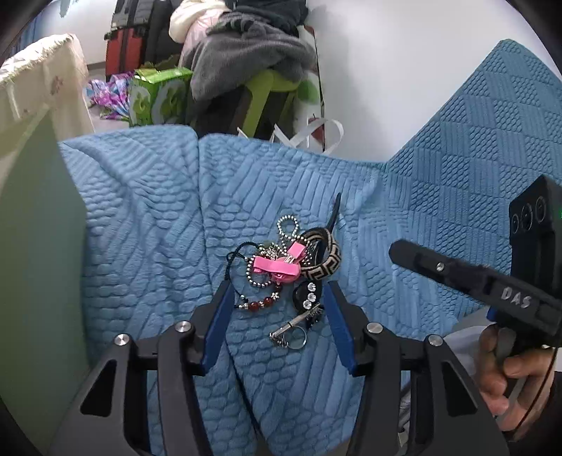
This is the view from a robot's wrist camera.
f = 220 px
How far is the spot at pixel (380, 295) from the spot at pixel (255, 243)? Report lengths in centimetres. 15.6 centimetres
What distance separates the spot at pixel (335, 151) from the camera? Report lengths in centimetres. 64.1 centimetres
camera to the spot at pixel (386, 72) distance pls
Report lengths in centimetres. 41.4 centimetres
Depth of the spot at pixel (413, 227) from the viewer? Report lengths in centimetres. 33.9 centimetres
How far is the spot at pixel (255, 243) from me, looking through this camera? Report lengths in centimetres. 18.2 centimetres
What's the distance to the spot at pixel (168, 126) from the camera position? Report lengths in centimetres. 23.0 centimetres
Along the camera's depth axis, how much farther is the spot at pixel (380, 295) than the spot at pixel (216, 309)? Report lengths in centimetres. 13.0 centimetres
